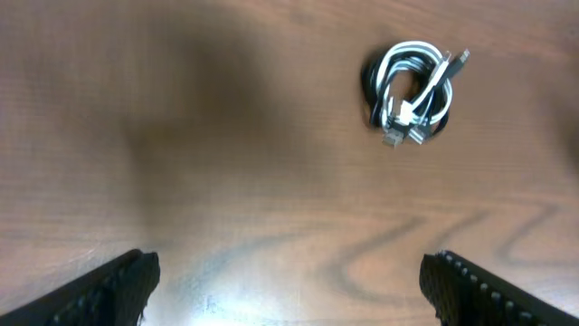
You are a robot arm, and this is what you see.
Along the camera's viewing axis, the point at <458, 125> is 30.2 centimeters out.
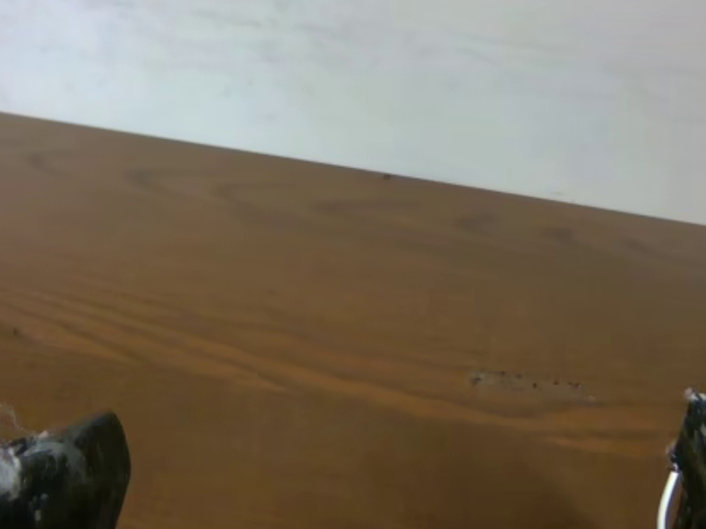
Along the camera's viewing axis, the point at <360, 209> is 53.4 centimeters out.
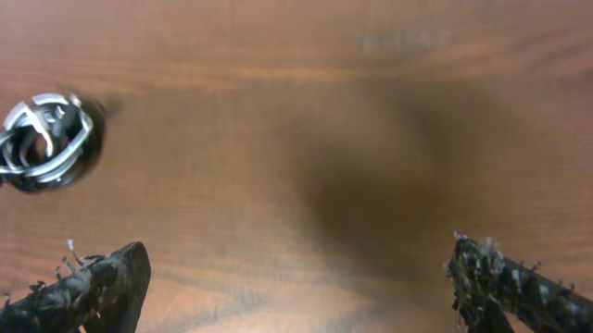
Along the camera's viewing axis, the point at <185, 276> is 22.3 centimeters out.
